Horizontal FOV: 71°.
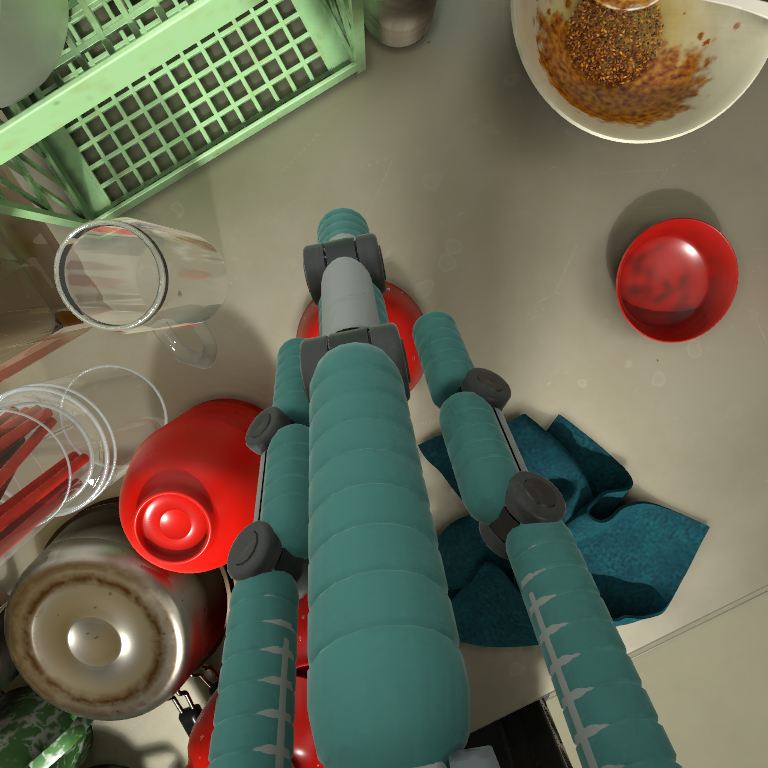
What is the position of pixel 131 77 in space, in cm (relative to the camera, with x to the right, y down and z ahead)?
(-11.8, -14.3, 25.2)

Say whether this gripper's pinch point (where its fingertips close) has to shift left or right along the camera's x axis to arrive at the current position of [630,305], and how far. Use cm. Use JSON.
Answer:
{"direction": "right", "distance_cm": 19.8}

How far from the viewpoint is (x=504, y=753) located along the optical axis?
2.958 ft

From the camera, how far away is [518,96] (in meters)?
0.397

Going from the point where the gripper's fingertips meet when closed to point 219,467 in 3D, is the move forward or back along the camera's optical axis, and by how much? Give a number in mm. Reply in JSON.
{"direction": "forward", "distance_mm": 157}

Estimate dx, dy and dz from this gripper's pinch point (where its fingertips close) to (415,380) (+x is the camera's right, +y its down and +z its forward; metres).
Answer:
(0.031, 0.015, 0.238)

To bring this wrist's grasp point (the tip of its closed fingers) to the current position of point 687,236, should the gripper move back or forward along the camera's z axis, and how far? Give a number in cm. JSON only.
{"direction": "forward", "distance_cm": 22.9}

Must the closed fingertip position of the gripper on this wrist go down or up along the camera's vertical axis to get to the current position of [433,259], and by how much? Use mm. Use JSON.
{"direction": "up", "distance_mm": 78}

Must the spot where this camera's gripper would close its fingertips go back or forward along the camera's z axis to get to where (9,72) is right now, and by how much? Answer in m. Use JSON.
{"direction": "forward", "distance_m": 0.047}

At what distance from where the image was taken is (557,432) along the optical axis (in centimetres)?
43.6

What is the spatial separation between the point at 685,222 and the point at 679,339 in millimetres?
84

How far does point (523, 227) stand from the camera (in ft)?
1.357

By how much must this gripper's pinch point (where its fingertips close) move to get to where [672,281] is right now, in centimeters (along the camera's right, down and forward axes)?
(23.1, -6.2, 24.4)

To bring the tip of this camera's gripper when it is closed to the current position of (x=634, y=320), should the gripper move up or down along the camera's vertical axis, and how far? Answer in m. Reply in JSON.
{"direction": "up", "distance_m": 0.031}

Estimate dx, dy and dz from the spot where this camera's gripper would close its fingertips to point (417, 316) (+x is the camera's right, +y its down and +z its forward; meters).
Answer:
(0.032, -0.033, 0.229)

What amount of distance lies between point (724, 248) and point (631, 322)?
8.5cm

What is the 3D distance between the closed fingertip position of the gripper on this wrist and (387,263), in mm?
253

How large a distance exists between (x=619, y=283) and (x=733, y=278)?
0.078 m

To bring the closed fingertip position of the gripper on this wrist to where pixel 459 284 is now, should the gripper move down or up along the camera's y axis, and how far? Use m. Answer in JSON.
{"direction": "up", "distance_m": 0.060}

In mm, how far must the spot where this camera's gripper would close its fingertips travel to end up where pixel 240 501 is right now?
201
